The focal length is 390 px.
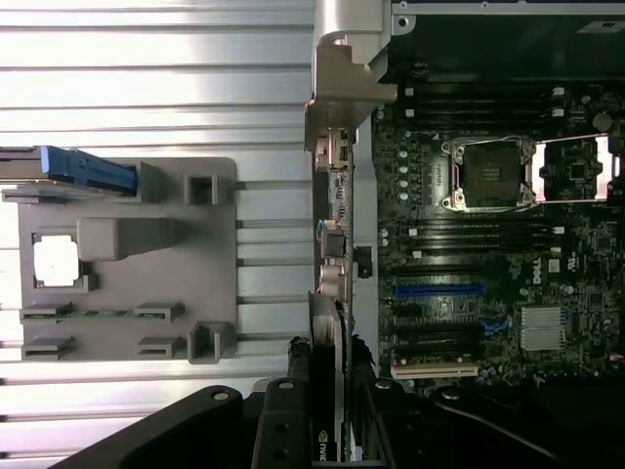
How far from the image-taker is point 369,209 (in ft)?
0.768

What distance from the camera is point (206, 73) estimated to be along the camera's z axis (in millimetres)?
391

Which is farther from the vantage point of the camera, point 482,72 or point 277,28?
point 277,28

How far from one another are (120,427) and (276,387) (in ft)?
1.292

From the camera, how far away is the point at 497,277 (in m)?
0.393

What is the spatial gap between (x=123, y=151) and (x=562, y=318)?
0.484m

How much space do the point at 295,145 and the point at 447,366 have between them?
0.898 ft

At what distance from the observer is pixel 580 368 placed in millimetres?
403

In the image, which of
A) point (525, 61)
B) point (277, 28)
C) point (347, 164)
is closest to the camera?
point (347, 164)

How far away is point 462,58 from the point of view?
0.319 metres

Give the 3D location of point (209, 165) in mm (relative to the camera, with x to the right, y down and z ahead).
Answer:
(-104, -75, 391)

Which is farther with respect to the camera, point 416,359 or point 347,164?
point 416,359

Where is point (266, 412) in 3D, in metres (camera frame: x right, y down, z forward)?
(-0.011, 0.041, 0.090)

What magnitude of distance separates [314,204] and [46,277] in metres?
0.273

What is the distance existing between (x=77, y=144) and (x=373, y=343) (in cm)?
35.8

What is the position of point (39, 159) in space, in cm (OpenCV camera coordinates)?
(-17.1, -5.0, 24.0)

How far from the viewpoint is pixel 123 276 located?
391 mm

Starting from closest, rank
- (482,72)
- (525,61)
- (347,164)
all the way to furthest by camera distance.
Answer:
(347,164)
(525,61)
(482,72)

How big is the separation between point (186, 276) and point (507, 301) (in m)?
0.332

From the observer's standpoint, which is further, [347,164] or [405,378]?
[405,378]

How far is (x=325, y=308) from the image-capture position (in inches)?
5.87

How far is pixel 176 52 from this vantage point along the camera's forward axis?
0.389 m

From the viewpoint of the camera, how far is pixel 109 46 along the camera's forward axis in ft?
1.272
